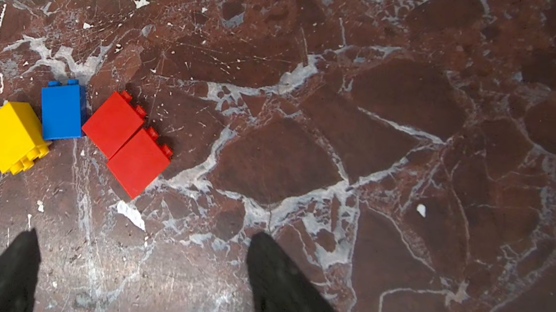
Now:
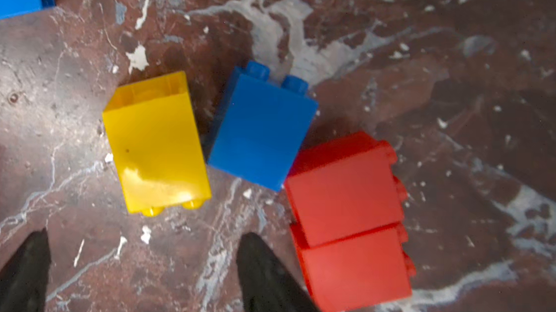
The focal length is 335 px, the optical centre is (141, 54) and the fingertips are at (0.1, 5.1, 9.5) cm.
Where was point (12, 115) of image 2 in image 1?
out of view
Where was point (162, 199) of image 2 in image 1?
[15, 158]
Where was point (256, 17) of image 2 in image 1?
[50, 62]
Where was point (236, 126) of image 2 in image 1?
[48, 113]
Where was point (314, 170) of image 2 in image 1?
[91, 117]
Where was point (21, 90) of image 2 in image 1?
out of view
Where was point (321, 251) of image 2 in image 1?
[115, 159]
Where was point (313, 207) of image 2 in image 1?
[100, 138]
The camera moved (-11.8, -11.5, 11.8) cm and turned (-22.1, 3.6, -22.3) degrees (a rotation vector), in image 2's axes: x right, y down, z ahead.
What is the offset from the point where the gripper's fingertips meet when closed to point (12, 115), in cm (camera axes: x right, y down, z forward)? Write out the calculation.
Match in image 1: out of view, so can't triangulate
Estimated depth: about 15.8 cm
Right of the camera: about -6.1 cm
Down from the camera: about 2.7 cm
From the fingertips = (right, down, depth) - fingertips = (-6.1, 2.7, 15.8) - (0.1, 5.1, 9.5) = (-6.2, -2.4, 6.3) cm
Between the fingers? no
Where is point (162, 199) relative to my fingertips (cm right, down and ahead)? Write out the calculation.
Match in image 1: (15, 158)
Lens distortion: small
Corrected for the turn = (15, 158) rotated by (22.1, -3.6, 22.3) degrees = (-13, -30)
Shift in y = -30 - 199 = -229 px
Pixels from centre = -30 - 54 = -84 px
Depth = (focal length * move down - pixels from centre * move ahead) / shift = (335 * (-11.5) - (-84) * 11.8) / (-229) = (-3852.5 - (-991.2)) / (-229) = -2861.3 / (-229) = 12.5 cm
Right of the camera: about 0.8 cm
Down from the camera: about 5.1 cm
From the fingertips = (right, down, depth) - fingertips = (0.8, 5.1, 12.5) - (0.1, 5.1, 9.5) = (0.7, 0.0, 3.0) cm
Between the fingers? no
